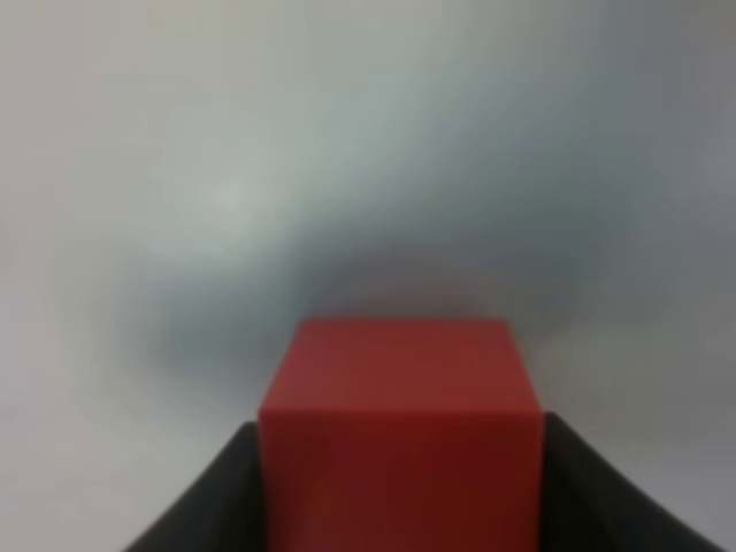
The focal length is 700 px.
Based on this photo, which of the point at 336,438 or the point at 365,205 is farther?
the point at 365,205

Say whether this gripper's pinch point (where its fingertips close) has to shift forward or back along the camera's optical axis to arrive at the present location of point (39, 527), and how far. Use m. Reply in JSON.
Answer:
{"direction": "forward", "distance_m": 0.024}

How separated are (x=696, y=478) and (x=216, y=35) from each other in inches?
3.93

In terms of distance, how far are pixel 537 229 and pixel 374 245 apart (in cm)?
3.0

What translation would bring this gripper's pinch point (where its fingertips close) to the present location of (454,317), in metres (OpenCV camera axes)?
(0.013, -0.022, 0.012)

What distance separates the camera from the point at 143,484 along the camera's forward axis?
96mm

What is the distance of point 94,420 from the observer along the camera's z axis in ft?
0.452

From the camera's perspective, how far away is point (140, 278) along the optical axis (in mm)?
131

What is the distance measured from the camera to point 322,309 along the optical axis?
0.132m

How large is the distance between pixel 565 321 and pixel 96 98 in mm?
93

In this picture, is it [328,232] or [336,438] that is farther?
[328,232]

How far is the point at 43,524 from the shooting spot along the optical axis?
0.144m

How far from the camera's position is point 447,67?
120 millimetres

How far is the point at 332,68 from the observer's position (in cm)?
12.0

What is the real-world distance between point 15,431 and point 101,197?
0.051 meters

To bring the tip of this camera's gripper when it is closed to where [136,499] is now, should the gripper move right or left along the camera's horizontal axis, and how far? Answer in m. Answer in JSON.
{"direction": "left", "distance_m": 0.033}

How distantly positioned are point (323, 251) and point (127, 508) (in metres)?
0.056

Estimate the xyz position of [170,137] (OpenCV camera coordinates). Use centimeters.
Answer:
(-3.5, -2.5, 12.4)

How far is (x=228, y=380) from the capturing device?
135 mm

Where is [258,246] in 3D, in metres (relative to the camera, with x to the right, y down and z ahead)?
(-0.021, -0.006, 0.129)

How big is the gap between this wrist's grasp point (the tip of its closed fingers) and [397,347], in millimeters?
18

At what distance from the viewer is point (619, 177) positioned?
12.3 centimetres

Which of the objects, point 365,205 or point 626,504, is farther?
point 365,205

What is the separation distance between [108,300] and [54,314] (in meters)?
0.011

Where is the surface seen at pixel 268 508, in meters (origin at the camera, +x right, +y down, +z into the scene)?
(-0.016, 0.036, 0.109)
